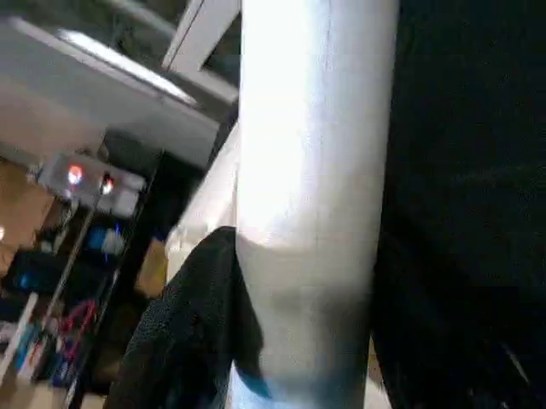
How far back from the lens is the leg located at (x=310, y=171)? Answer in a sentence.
I'd say 7.3 centimetres.
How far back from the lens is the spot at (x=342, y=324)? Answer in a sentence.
I'd say 7.8 centimetres.
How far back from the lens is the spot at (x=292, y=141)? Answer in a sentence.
I'd say 7.2 centimetres.
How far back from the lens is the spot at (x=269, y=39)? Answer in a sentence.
I'd say 7.2 centimetres.
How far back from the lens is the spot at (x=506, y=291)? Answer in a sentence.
I'd say 16.2 centimetres.
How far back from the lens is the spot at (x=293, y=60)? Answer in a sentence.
I'd say 7.0 centimetres.
